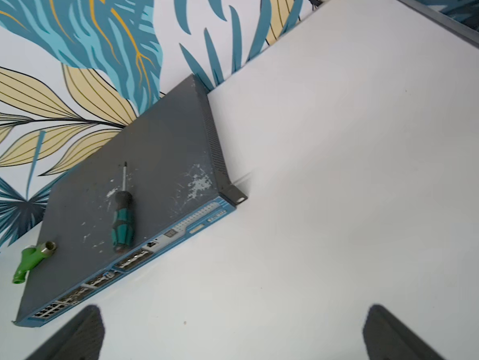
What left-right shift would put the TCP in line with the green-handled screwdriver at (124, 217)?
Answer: Left by 6 in
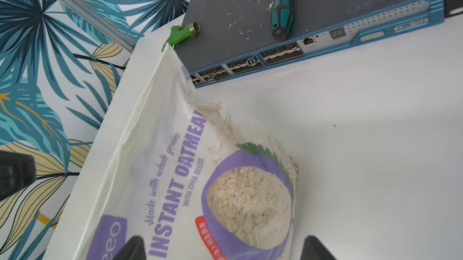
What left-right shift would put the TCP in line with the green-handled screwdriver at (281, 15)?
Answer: Right by 3 in
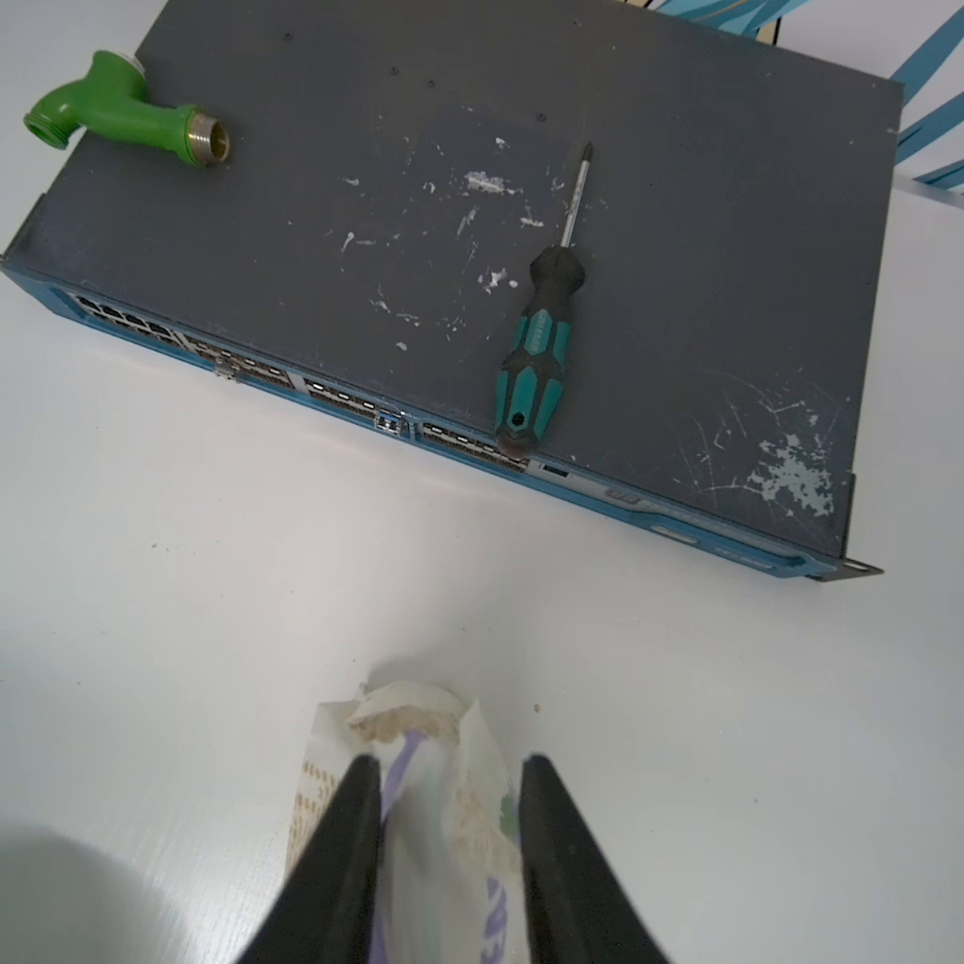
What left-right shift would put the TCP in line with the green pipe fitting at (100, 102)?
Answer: Left by 7 in
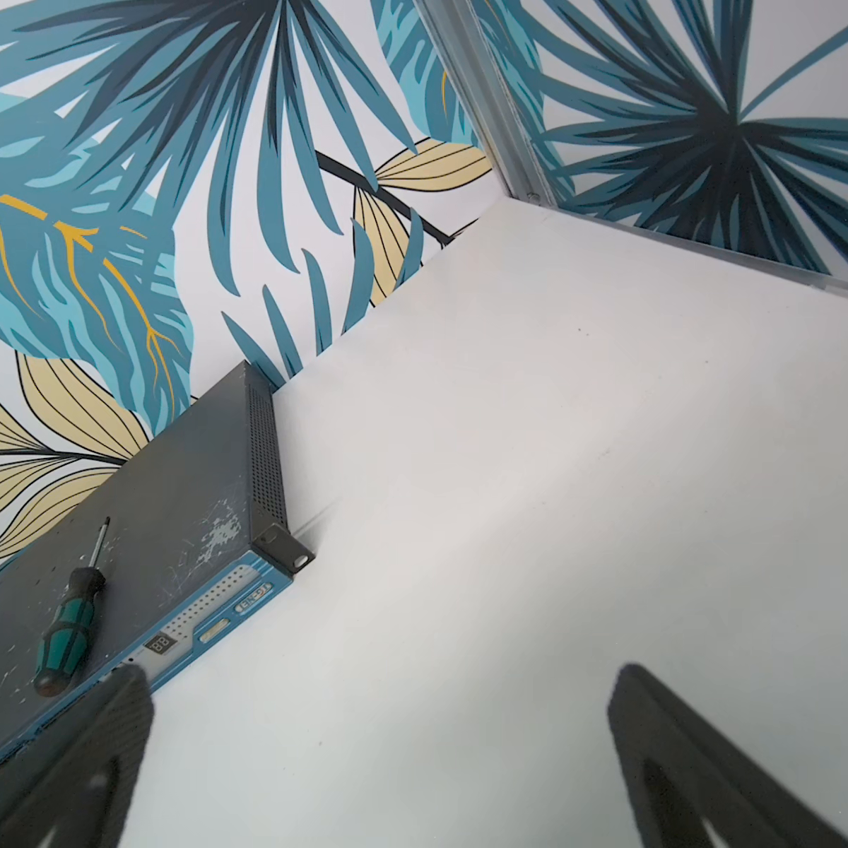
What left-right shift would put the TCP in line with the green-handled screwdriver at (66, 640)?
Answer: Left by 9 in
